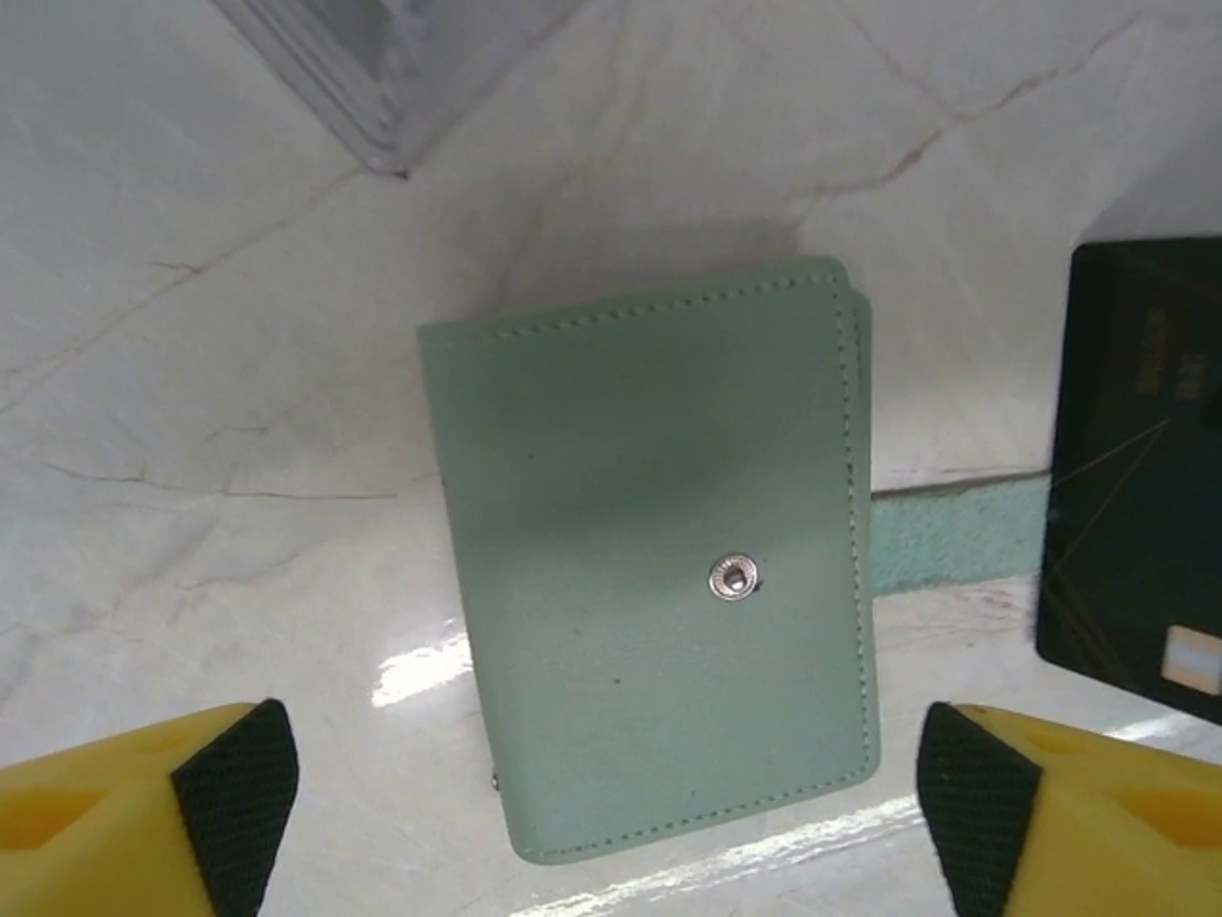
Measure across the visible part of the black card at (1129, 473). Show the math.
Actual size ~ 8.5 cm
Endpoints: (1129, 243), (1129, 690)
Size in pixels = 690 - 243 = 447 px
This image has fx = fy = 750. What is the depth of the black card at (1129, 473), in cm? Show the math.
Distance = focal length * actual size / size in pixels = 750 * 8.5 / 447 = 14.3 cm
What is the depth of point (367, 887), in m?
0.163
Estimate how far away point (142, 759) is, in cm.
7.3
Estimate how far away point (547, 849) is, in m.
0.144
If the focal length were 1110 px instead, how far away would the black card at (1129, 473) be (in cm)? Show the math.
Distance = focal length * actual size / size in pixels = 1110 * 8.5 / 447 = 21.1 cm
